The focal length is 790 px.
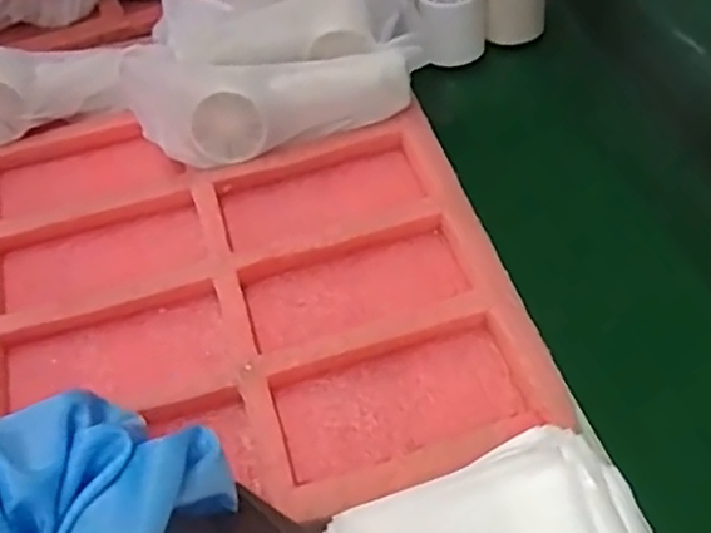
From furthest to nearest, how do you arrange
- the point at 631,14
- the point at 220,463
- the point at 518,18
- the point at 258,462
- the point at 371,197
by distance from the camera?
the point at 631,14, the point at 518,18, the point at 371,197, the point at 258,462, the point at 220,463

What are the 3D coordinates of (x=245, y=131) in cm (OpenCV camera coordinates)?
(-7.7, -9.4, 55.1)

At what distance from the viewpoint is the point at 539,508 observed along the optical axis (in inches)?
14.67

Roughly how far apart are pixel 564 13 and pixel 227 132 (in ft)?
1.33

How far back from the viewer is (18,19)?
705 mm

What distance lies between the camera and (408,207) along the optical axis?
521 mm

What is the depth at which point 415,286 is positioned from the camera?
49.3cm

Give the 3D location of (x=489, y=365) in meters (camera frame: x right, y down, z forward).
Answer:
(0.079, 0.059, 0.463)

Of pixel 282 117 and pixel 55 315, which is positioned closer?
pixel 55 315

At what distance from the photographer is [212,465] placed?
34.0 centimetres

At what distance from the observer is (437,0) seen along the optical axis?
24.66 inches

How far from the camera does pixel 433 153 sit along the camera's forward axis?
0.55 meters

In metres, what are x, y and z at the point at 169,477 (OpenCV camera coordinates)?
(-0.075, 0.085, 0.313)

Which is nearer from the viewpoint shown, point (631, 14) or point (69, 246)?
point (69, 246)

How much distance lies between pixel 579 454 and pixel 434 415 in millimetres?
83

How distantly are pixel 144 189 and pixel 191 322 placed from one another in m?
0.11

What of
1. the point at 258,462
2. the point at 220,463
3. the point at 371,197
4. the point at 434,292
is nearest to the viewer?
the point at 220,463

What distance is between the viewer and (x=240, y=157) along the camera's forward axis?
0.56 meters

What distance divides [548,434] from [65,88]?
433 mm

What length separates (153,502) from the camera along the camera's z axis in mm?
302

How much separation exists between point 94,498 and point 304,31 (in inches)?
14.42

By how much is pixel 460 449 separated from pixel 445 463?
1.1cm

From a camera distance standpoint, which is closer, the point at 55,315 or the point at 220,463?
the point at 220,463
